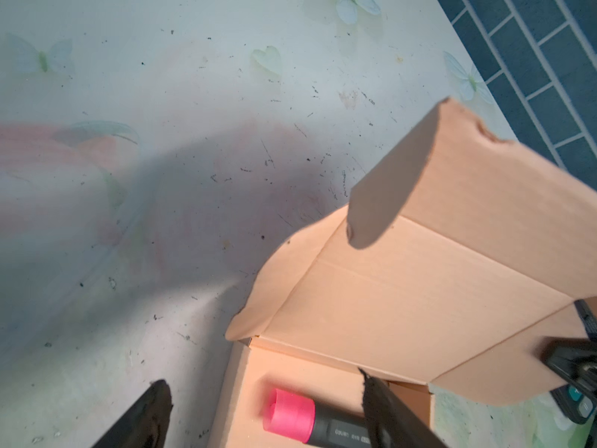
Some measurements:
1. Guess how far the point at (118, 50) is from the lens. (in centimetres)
19.8 centimetres
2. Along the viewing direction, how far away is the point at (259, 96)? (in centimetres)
25.3 centimetres
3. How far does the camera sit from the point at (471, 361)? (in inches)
7.1 inches
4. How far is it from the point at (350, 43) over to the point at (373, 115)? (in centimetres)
9.7 centimetres
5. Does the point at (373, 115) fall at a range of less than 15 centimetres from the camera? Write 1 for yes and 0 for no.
0
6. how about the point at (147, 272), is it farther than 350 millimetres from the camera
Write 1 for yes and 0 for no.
0
